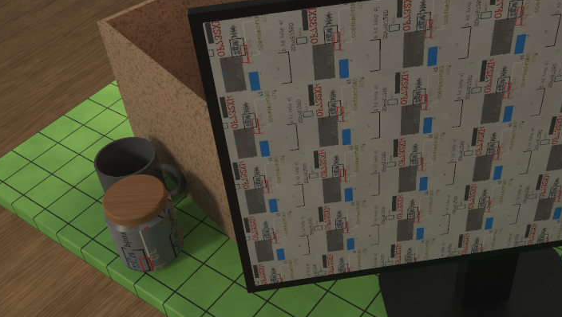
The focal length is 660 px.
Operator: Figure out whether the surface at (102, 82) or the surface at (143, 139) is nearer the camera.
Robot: the surface at (143, 139)
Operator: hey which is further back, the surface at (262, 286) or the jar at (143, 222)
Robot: the jar at (143, 222)
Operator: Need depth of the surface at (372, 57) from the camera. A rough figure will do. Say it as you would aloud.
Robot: forty-nine centimetres
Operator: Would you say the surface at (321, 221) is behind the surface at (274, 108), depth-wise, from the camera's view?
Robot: yes
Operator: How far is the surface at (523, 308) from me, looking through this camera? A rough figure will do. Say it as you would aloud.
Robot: seventy-three centimetres
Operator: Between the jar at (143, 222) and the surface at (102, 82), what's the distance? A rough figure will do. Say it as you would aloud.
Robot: two hundred twenty centimetres
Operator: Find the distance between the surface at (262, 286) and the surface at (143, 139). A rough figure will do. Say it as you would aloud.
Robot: thirty-three centimetres
